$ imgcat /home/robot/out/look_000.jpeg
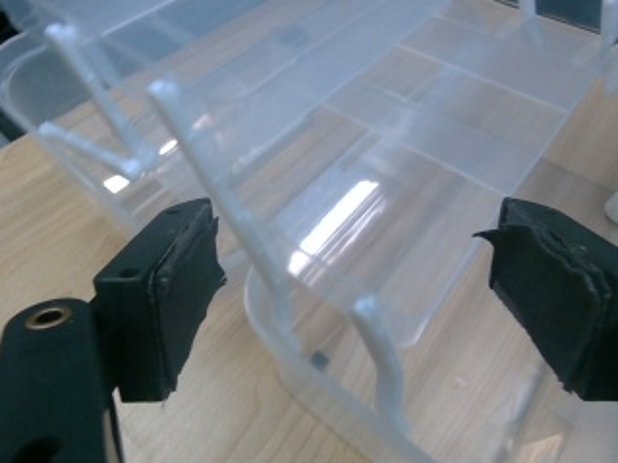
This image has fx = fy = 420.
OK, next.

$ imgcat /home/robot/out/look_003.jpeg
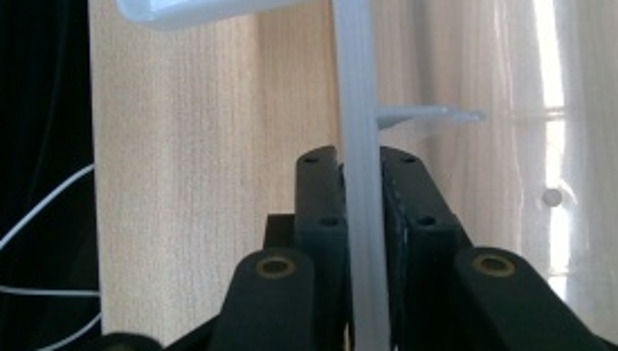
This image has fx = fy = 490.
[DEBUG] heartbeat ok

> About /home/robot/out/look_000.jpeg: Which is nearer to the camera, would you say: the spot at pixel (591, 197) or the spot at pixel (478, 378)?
Checking the spot at pixel (591, 197) against the spot at pixel (478, 378), the one with less depth is the spot at pixel (478, 378).
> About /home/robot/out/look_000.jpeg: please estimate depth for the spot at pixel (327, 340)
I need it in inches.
The distance from the camera to the spot at pixel (327, 340) is 11.2 in.
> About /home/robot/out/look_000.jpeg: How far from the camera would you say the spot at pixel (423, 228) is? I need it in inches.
The spot at pixel (423, 228) appears at a camera distance of 13.1 in.
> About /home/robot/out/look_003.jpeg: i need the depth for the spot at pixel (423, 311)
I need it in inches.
The distance from the camera to the spot at pixel (423, 311) is 2.9 in.
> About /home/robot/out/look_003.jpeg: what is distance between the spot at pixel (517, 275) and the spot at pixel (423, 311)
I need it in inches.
Between the spot at pixel (517, 275) and the spot at pixel (423, 311), the distance is 0.6 in.
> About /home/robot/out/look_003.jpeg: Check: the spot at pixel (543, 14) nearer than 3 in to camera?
No
